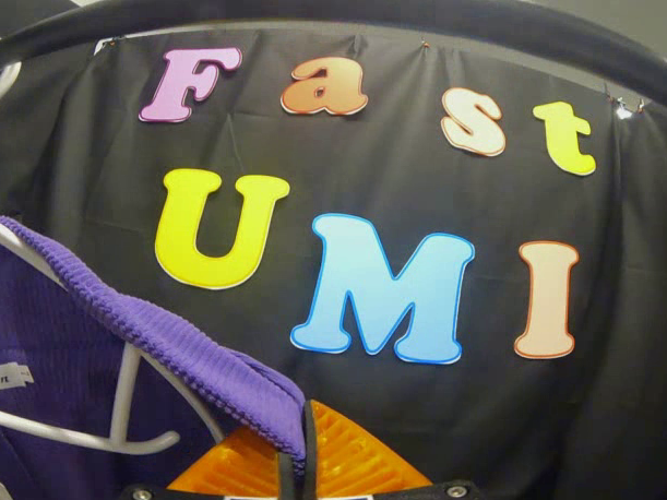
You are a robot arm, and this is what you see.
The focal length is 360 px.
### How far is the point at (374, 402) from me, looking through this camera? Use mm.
Approx. 661 mm

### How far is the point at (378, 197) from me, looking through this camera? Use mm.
Approx. 791 mm

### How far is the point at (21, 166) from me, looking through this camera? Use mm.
Approx. 690 mm

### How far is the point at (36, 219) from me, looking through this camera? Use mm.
Approx. 708 mm

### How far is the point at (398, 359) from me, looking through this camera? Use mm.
Approx. 686 mm

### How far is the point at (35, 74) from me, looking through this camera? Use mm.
Approx. 671 mm

